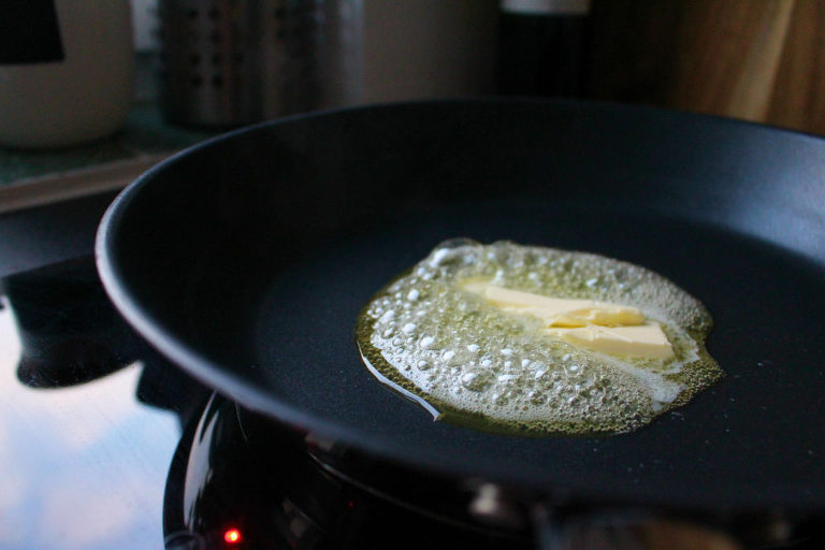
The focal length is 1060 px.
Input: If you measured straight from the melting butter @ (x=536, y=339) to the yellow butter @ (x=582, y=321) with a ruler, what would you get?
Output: 0.6 inches
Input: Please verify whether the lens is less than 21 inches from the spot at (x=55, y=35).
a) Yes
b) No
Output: a
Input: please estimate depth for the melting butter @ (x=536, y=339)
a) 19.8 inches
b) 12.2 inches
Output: b
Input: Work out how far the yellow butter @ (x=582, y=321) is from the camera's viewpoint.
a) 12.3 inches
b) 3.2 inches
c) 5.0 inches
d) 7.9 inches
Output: a
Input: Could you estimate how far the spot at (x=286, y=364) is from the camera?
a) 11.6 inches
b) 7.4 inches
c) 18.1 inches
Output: a
